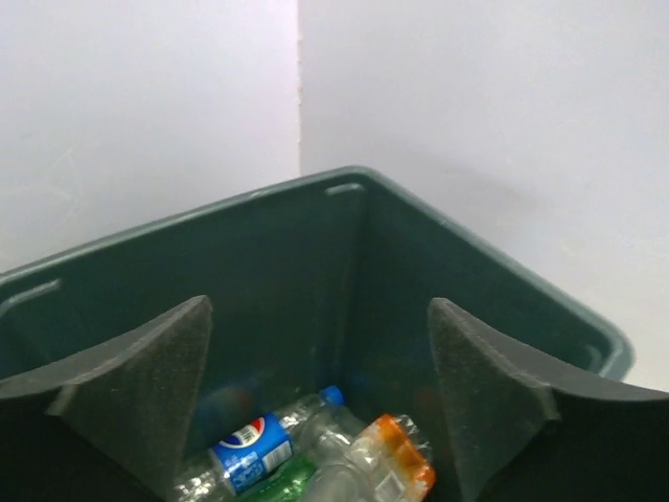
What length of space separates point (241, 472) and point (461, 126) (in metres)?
0.420

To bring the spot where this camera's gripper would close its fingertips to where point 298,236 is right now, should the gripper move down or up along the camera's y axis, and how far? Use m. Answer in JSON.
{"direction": "up", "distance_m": 0.037}

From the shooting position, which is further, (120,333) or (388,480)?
(388,480)

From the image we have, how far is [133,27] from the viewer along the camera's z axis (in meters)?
0.314

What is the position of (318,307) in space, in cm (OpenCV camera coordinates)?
(-2.1, 5.7, 44.8)

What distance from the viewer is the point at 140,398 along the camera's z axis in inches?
3.69

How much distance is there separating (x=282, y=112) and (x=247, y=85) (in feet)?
0.231

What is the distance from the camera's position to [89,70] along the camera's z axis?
30.1 cm

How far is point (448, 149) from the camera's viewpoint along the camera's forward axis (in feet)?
1.440

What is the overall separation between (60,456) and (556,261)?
460 mm

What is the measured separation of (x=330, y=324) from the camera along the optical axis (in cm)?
47.9

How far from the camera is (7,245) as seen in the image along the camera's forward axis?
305mm

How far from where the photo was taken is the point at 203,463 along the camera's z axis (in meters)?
0.423

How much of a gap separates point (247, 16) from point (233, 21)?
0.018 meters

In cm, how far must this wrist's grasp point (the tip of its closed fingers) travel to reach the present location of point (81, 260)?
20.2

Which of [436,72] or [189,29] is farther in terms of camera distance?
[436,72]

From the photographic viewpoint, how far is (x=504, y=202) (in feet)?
1.423

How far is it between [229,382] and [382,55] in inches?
14.73

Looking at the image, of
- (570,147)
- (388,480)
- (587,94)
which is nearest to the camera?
(587,94)

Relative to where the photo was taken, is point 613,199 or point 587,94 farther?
point 613,199

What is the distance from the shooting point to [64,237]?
1.108 ft

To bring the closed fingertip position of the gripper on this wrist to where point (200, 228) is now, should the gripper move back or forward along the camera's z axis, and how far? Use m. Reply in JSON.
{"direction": "forward", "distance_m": 0.163}

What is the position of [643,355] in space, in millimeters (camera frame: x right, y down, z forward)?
(321, 104, 425)

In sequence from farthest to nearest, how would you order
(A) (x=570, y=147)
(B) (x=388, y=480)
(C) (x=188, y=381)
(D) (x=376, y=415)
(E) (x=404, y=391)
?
(D) (x=376, y=415)
(E) (x=404, y=391)
(B) (x=388, y=480)
(A) (x=570, y=147)
(C) (x=188, y=381)

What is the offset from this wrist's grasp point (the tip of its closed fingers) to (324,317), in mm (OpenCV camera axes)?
(-8, 51, 316)

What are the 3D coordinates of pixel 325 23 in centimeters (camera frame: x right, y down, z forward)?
(-1.3, -25.3, 44.2)

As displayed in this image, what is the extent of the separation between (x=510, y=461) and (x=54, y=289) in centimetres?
28.7
